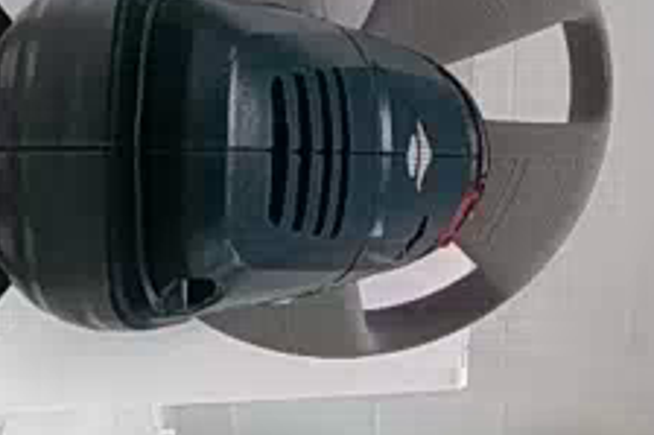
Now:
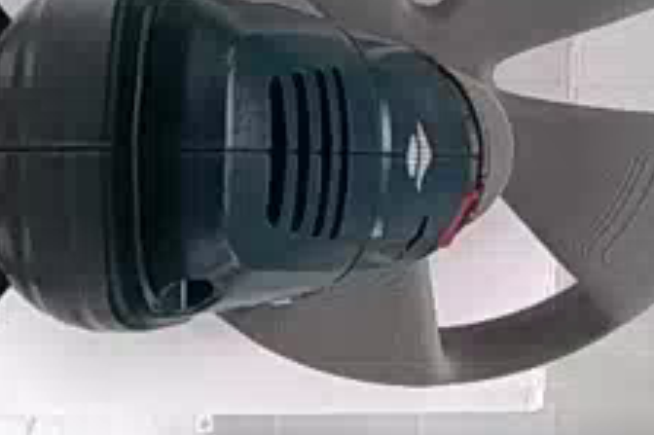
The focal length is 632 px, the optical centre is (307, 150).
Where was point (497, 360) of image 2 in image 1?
[413, 334]
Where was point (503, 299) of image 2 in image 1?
[427, 289]
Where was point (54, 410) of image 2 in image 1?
[25, 406]
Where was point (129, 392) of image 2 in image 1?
[96, 386]
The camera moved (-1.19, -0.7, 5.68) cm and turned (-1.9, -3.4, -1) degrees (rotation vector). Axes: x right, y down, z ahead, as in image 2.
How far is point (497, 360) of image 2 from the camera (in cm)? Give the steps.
Match in image 1: (413, 334)
Lens distortion: small
With the camera's turn undone = (413, 334) rotated by (1.9, 3.4, 1) degrees = (448, 316)
Disparity in x = 448 - 497 = -49 px
Pixels from centre = 448 - 307 = 141 px
Depth = (focal length * move right - pixels from centre * move ahead) / disparity = (632 * (-1.19) - 141 * 5.68) / (-49) = (-752.08 - 800.88) / (-49) = -1552.96 / (-49) = 31.7 cm
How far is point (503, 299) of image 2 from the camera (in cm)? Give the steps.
Match in image 1: (427, 289)
Lens distortion: small
With the camera's turn undone = (427, 289) rotated by (1.9, 3.4, 1) degrees = (463, 271)
Disparity in x = 463 - 503 = -40 px
Pixels from centre = 463 - 307 = 156 px
Depth = (focal length * move right - pixels from centre * move ahead) / disparity = (632 * (-1.19) - 156 * 5.68) / (-40) = (-752.08 - 886.08) / (-40) = -1638.16 / (-40) = 41.0 cm
